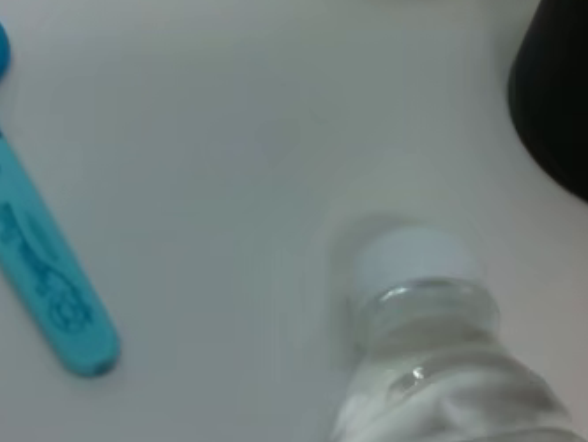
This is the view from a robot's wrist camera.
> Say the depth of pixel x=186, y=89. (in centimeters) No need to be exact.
Estimated at 30 centimeters.
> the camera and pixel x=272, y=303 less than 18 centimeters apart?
no
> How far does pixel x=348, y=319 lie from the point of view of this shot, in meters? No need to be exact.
About 0.27 meters.
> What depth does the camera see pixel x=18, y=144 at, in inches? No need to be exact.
Estimated at 11 inches.
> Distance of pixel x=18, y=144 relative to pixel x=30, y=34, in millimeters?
It's about 38 millimeters.
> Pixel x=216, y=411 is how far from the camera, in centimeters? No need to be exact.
25 centimeters, roughly.
